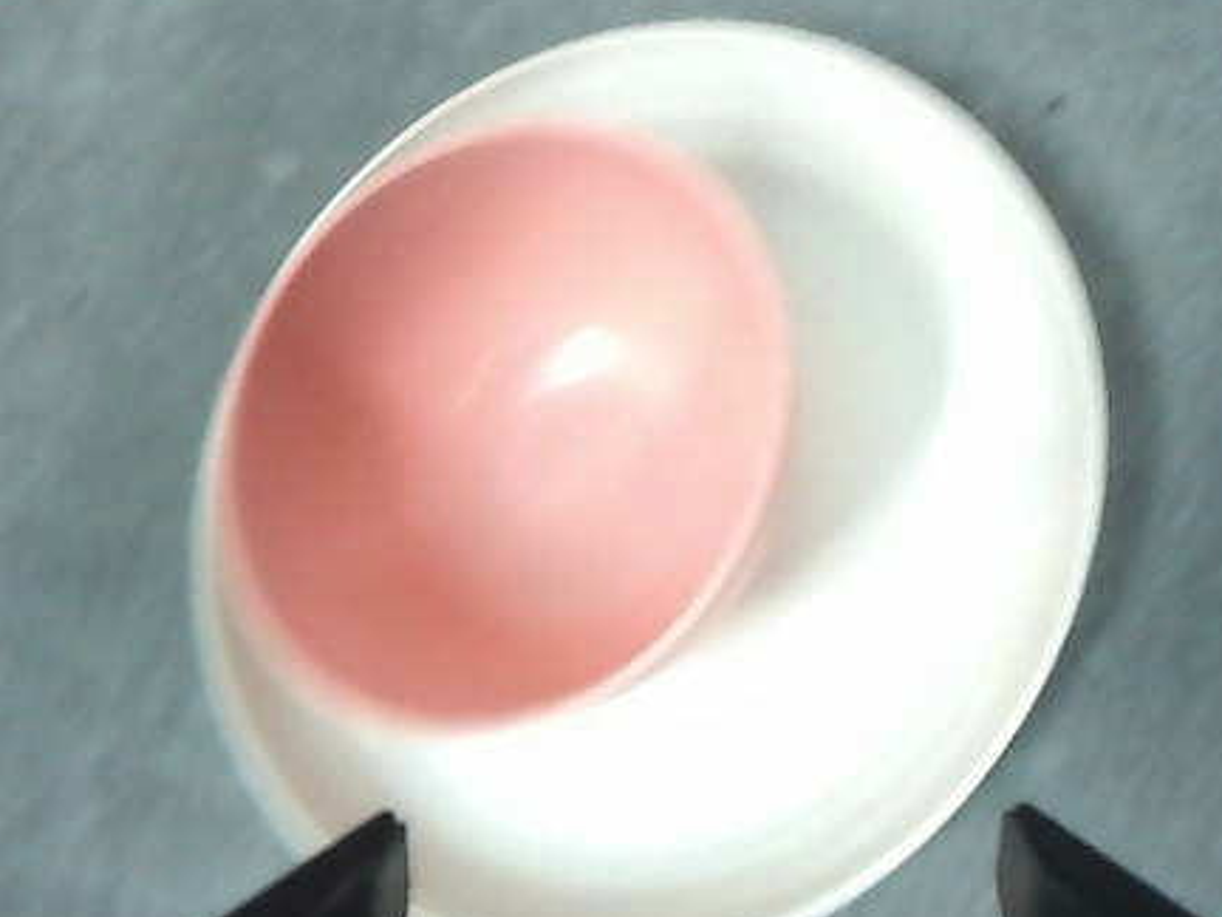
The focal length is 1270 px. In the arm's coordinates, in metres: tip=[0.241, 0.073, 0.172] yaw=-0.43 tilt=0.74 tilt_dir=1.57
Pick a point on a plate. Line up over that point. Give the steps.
Plate: pixel (932, 496)
Going straight down, the gripper lands at: (955, 896)
Error right in the image ≈ 0.000 m
Error up in the image ≈ 0.081 m
Image right, in the arm's axes = (cos(yaw), sin(yaw)) = (cos(-0.43), sin(-0.43)) = (0.909, -0.417)
Image up, in the arm's axes = (-sin(yaw), cos(yaw)) = (0.417, 0.909)
Move = error right · image right + error up · image up = 0.000 · (0.909, -0.417) + 0.081 · (0.417, 0.909) = (0.034, 0.074) m
Target = tip + move = (0.241, 0.073) + (0.034, 0.074) = (0.275, 0.147) m
Length of the move = √(0.034² + 0.074²) = 0.081 m
Lined up before the move (within 0.02 m)? 0.081 ≥ 0.02, so no
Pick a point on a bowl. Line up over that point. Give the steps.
Bowl: pixel (513, 423)
Going straight down, the gripper lands at: (955, 896)
Error right in the image ≈ -0.097 m
Error up in the image ≈ 0.108 m
Image right, in the arm's axes = (cos(yaw), sin(yaw)) = (cos(-0.43), sin(-0.43)) = (0.909, -0.417)
Image up, in the arm's axes = (-sin(yaw), cos(yaw)) = (0.417, 0.909)
Move = error right · image right + error up · image up = -0.097 · (0.909, -0.417) + 0.108 · (0.417, 0.909) = (-0.043, 0.139) m
Target = tip + move = (0.241, 0.073) + (-0.043, 0.139) = (0.198, 0.212) m
Length of the move = √((-0.043)² + 0.139²) = 0.145 m
Lined up before the move (within 0.02 m)? 0.145 ≥ 0.02, so no
